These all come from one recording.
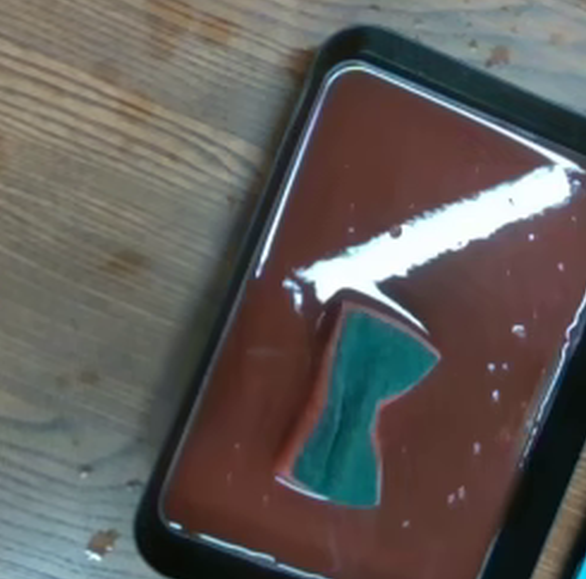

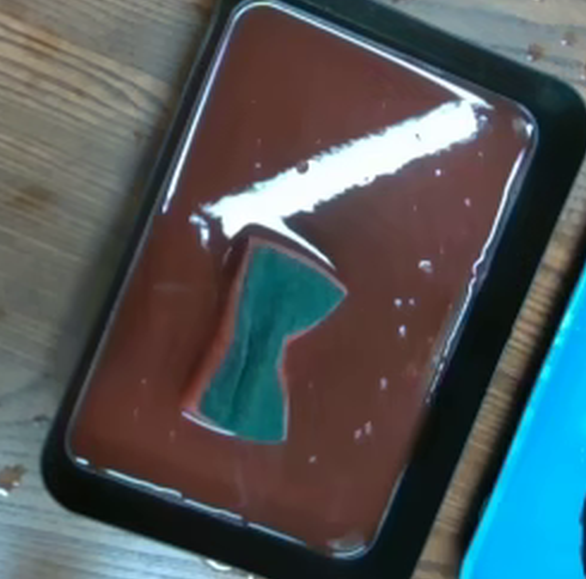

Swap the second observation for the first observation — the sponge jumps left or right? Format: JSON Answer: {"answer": "right"}
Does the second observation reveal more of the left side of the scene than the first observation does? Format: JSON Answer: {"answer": "no"}
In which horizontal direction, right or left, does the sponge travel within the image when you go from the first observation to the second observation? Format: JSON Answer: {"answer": "left"}
